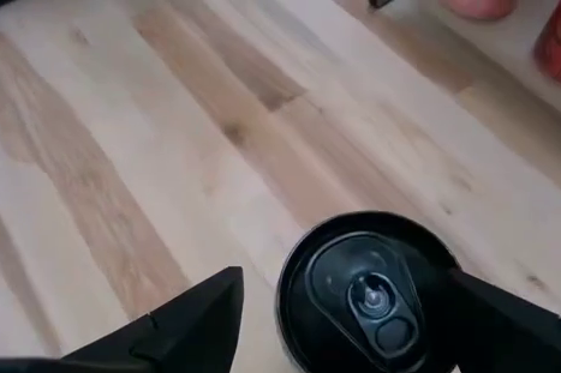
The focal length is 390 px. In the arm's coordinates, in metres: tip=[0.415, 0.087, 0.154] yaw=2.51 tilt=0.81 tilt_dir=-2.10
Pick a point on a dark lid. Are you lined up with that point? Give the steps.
Dark lid: at (358, 289)
Going straight down, the gripper lands at: (343, 284)
Gap right in the image ≈ 0.004 m
Gap up in the image ≈ -0.002 m
Image right, in the arm's axes = (cos(yaw), sin(yaw)) = (cos(2.51), sin(2.51)) = (-0.807, 0.590)
Image up, in the arm's axes = (-sin(yaw), cos(yaw)) = (-0.590, -0.807)
Move = gap right × image right + gap up × image up = 0.004 × (-0.807, 0.590) + (-0.002) × (-0.590, -0.807) = (-0.002, 0.004) m
Goal = tip + move = (0.415, 0.087) + (-0.002, 0.004) = (0.413, 0.091) m
Distance to move = √((-0.002)² + 0.004²) = 0.004 m
Lined up (within 0.02 m)? 0.004 < 0.02, so yes
